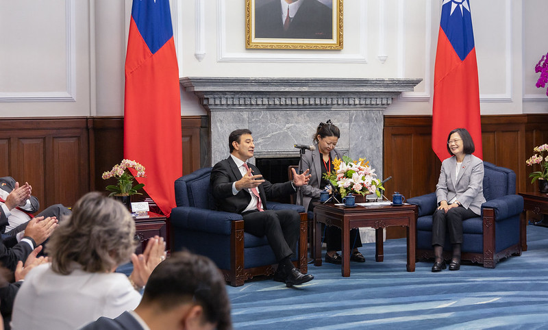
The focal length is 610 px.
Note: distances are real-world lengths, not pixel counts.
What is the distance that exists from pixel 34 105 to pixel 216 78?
5.74 feet

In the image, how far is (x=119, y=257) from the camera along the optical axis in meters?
1.89

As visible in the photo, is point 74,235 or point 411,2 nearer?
point 74,235

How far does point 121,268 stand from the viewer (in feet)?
17.6

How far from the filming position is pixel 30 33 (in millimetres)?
5816

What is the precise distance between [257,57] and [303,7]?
2.34 feet

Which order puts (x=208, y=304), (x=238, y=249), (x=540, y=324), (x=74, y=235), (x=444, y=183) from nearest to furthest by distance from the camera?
(x=208, y=304) → (x=74, y=235) → (x=540, y=324) → (x=238, y=249) → (x=444, y=183)

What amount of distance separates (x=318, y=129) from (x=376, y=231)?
3.61 ft

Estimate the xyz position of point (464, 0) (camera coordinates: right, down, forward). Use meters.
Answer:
(2.04, -1.76, 6.55)

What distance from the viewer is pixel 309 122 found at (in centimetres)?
648

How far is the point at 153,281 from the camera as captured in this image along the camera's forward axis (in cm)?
131

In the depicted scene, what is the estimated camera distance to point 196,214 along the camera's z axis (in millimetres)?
4930

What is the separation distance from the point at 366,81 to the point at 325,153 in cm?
109

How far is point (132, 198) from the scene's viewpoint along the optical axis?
6.05 metres

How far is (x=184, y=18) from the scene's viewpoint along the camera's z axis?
6129mm

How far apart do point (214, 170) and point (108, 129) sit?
1.51 m

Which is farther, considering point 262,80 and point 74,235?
point 262,80

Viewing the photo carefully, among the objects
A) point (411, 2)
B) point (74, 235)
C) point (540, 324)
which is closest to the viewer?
point (74, 235)

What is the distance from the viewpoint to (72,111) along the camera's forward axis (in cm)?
598

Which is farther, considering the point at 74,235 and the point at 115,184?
the point at 115,184

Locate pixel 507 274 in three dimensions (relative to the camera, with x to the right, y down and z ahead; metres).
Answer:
(1.94, 0.91, 5.09)

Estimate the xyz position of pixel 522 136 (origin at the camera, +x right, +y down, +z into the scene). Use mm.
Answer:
(2911, -333, 7195)

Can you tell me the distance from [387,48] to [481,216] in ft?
7.48
